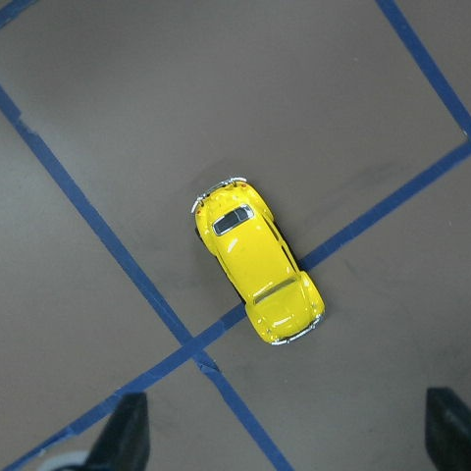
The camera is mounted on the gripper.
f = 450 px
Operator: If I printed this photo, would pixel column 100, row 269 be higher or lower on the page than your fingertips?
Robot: Higher
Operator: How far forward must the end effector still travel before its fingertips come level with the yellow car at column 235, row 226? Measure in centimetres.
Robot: 12.2 cm
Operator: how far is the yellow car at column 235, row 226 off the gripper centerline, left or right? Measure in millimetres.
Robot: Left: 21 mm
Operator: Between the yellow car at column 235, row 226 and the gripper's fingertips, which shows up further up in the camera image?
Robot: The yellow car at column 235, row 226
